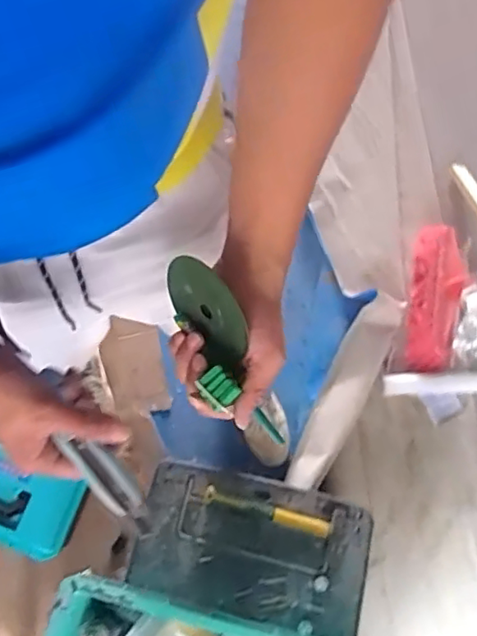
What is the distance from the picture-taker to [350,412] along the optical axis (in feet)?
4.24

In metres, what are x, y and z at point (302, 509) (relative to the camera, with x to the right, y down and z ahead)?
(0.123, 0.370, 1.115)

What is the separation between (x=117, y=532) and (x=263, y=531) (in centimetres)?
35.1

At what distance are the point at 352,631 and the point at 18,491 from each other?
27.11 inches

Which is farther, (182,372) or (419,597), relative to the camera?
(419,597)

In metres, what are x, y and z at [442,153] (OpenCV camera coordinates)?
(0.535, -0.434, 1.548)

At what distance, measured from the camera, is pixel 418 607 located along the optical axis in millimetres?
1183

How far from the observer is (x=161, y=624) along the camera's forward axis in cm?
95.5

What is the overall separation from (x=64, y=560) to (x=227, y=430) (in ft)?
1.48

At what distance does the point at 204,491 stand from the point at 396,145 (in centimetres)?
100.4

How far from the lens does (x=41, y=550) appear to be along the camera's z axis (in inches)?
42.83

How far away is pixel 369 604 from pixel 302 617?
20.4 cm

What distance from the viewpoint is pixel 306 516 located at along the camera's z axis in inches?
43.26

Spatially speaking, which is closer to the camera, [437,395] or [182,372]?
[182,372]

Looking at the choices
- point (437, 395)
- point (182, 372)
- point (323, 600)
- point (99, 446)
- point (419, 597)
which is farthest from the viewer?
point (437, 395)

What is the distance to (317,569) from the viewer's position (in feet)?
3.56

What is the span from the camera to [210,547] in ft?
3.64

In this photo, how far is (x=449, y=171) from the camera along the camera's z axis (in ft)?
4.99

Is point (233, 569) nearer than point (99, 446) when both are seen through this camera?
No

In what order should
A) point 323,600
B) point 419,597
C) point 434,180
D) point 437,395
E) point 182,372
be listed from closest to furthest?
point 182,372 < point 323,600 < point 419,597 < point 437,395 < point 434,180

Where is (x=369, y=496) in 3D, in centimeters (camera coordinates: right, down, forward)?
(29.2, 39.7, 129.3)

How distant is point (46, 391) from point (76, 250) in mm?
142

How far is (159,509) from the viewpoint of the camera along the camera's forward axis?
1153 mm
